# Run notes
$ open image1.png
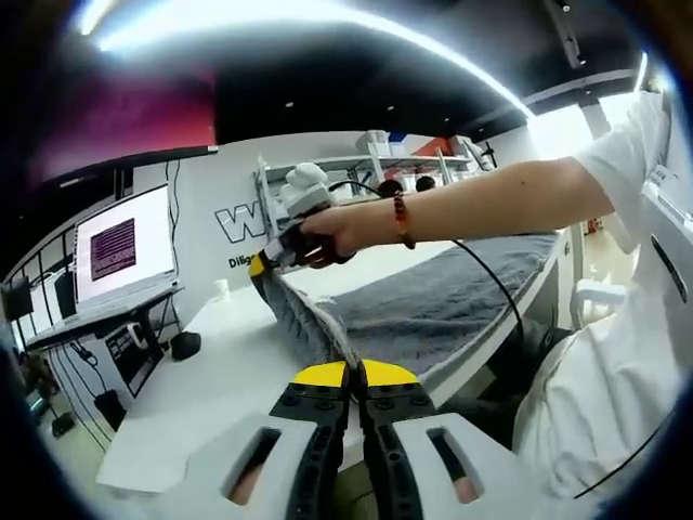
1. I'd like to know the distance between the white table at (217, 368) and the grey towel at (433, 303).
306mm
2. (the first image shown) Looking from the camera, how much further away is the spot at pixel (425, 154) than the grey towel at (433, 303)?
3868mm
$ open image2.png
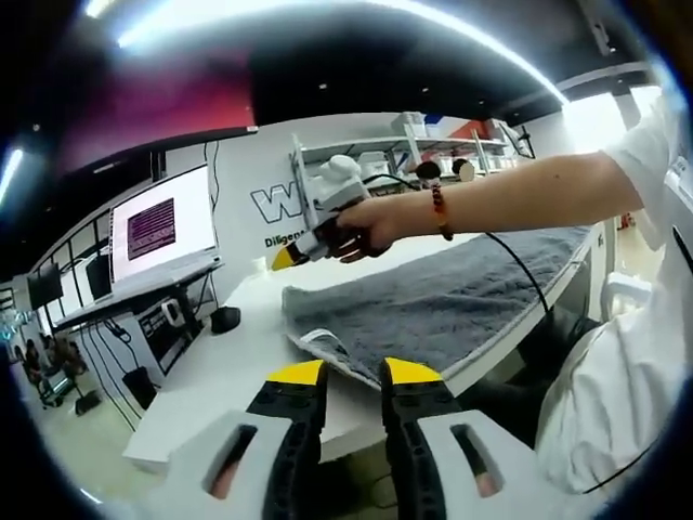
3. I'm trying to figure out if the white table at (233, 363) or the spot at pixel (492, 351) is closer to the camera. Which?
The spot at pixel (492, 351)
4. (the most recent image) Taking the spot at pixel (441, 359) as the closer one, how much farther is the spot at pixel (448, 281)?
159mm
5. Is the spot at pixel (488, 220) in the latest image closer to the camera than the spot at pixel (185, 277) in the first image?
Yes
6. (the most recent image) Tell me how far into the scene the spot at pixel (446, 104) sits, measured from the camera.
3158mm
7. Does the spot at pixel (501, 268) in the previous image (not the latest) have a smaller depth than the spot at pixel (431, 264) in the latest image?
Yes
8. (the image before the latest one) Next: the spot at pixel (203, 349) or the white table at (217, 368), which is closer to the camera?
The white table at (217, 368)
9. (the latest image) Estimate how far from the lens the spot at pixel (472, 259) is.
373mm
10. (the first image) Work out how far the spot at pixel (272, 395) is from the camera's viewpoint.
174mm
